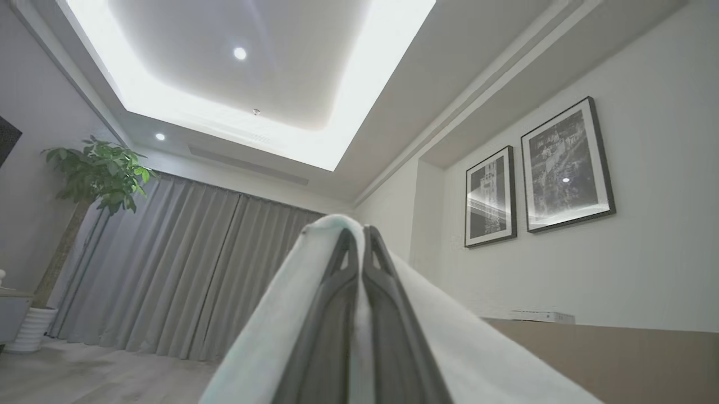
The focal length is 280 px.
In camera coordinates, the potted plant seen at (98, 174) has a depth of 2.324 m.
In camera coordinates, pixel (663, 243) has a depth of 0.905 m.
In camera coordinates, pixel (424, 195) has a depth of 2.277 m.
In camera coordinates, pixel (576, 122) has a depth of 1.336 m.
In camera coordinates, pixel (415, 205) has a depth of 2.219 m.
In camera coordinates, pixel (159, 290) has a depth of 2.994 m.
